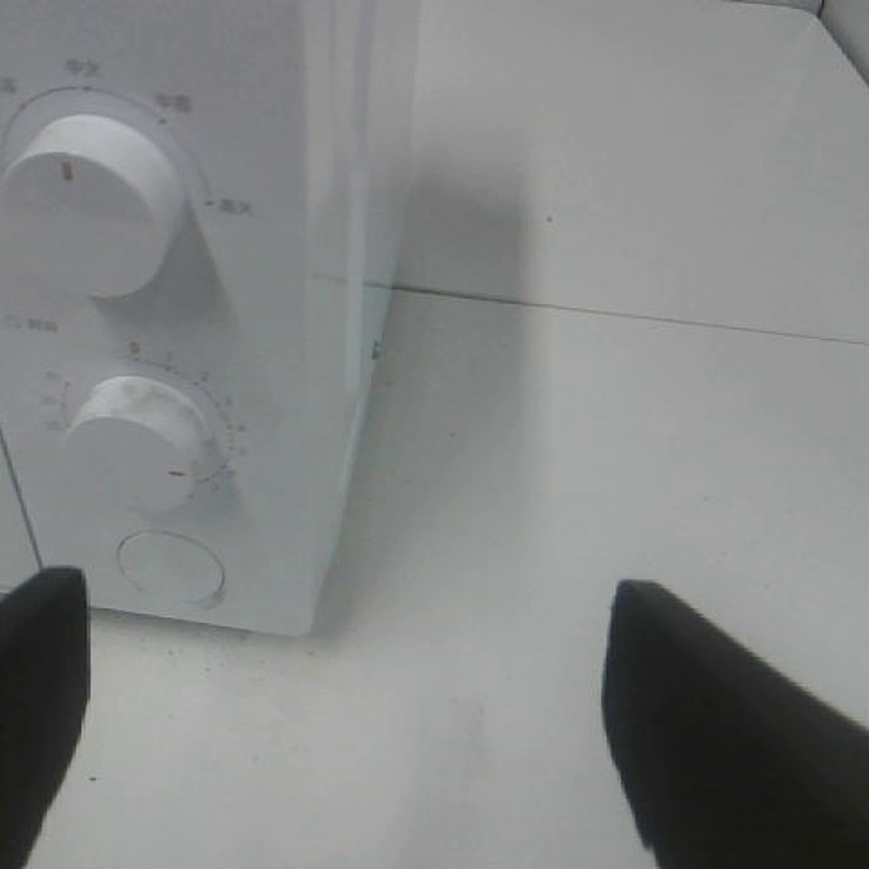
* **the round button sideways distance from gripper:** Left 57 mm
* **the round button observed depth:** 287 mm
